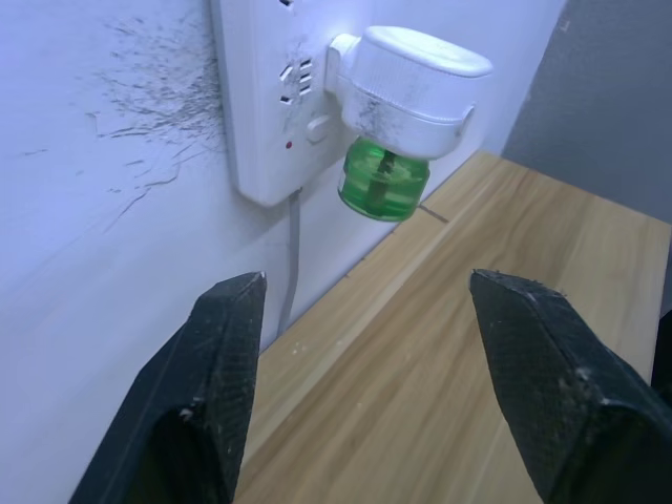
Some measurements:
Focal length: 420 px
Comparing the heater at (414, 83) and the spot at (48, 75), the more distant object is the heater at (414, 83).
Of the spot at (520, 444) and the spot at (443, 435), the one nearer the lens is the spot at (520, 444).
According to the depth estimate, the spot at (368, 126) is 169 mm from the camera.
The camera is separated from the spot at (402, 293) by 416 mm.
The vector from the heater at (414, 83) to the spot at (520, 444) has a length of 124 mm.
